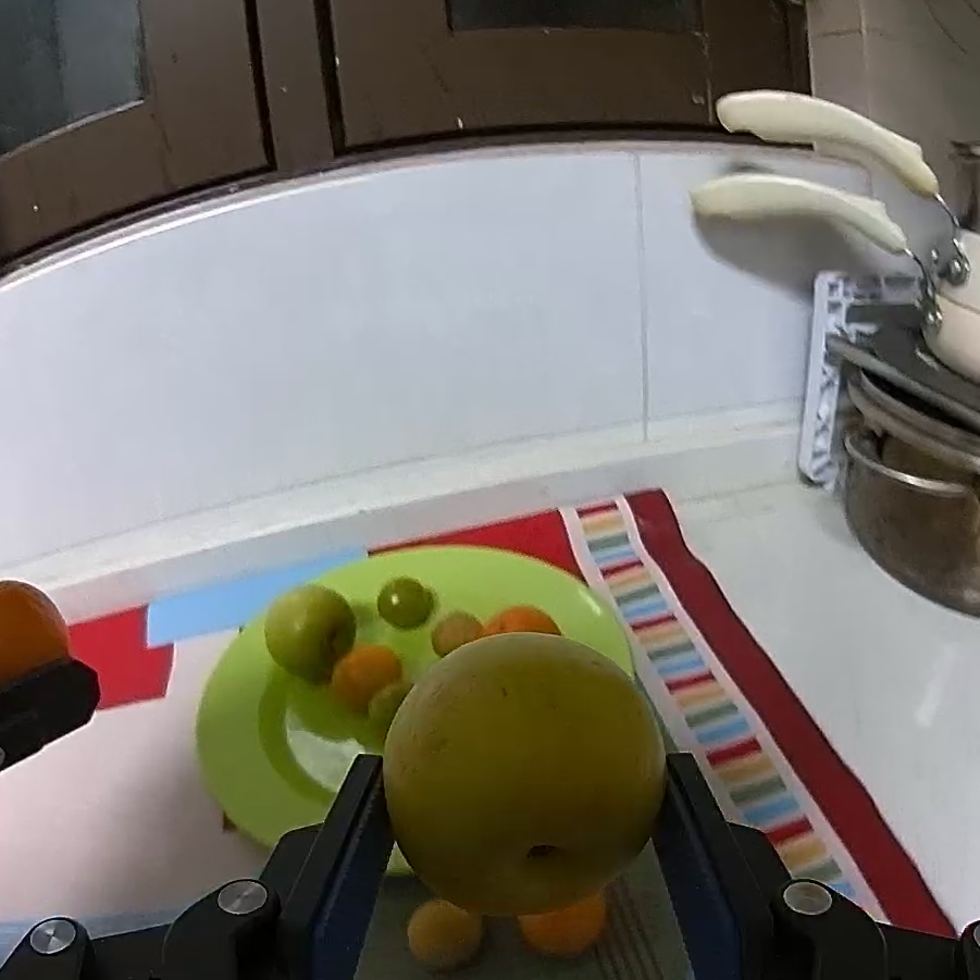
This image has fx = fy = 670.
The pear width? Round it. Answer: Looks like 5 centimetres.
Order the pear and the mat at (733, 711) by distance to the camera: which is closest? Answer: That's the pear.
